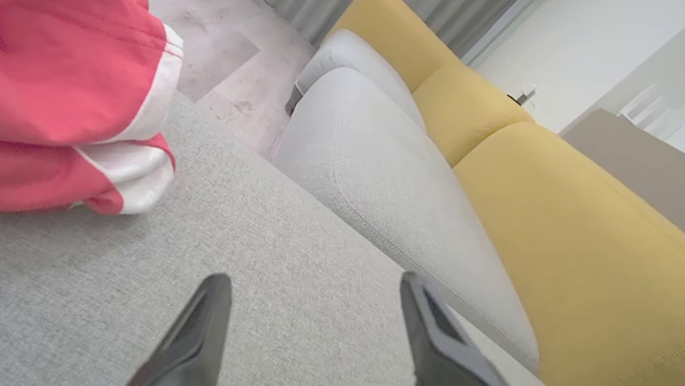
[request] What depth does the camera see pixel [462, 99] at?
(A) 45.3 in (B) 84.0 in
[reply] B
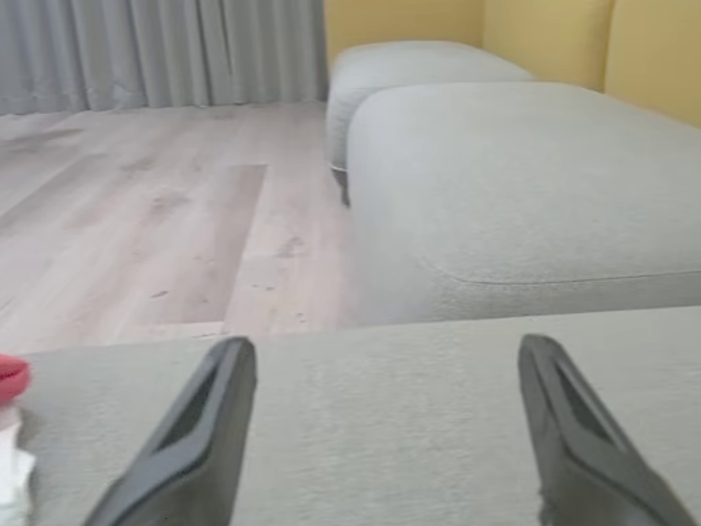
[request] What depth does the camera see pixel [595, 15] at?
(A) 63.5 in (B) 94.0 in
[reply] A
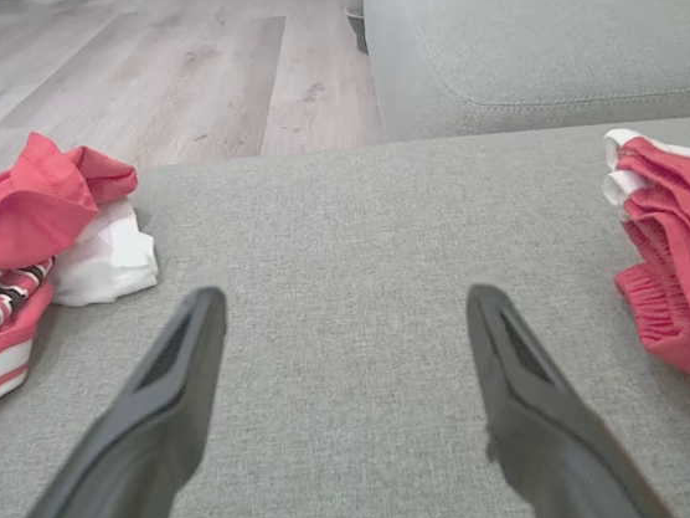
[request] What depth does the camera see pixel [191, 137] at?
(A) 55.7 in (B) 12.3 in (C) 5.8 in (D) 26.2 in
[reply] A
